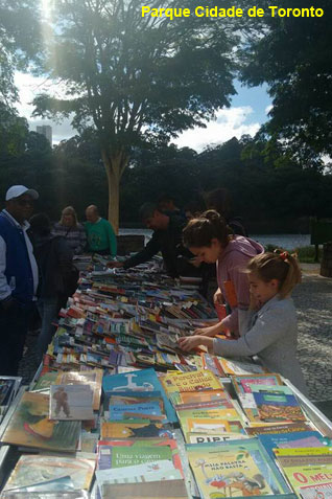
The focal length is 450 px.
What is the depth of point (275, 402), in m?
1.698
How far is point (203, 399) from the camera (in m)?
1.749
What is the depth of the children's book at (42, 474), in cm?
127.8
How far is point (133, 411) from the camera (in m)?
1.626
